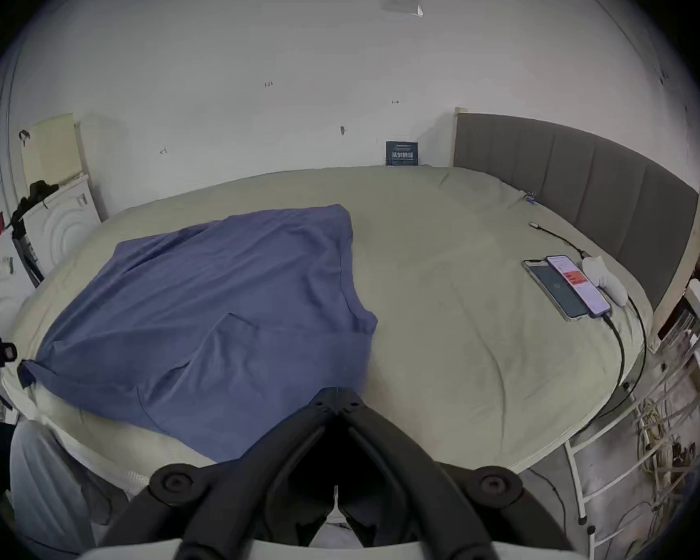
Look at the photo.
The estimated depth of the spot at column 429, row 138 from the camera is one hundred five centimetres.
In camera coordinates, the spot at column 413, row 195 has a depth of fifty-nine centimetres.
The z-distance from the camera to the spot at column 234, row 224 is forty-one centimetres.
The estimated depth of the spot at column 293, row 125 from the camera is ninety-four centimetres.
Judging by eye, the spot at column 288, row 394 is seventeen centimetres from the camera.
In the depth comparison of the spot at column 398, row 199 and the spot at column 385, row 283, the closer one is the spot at column 385, row 283.
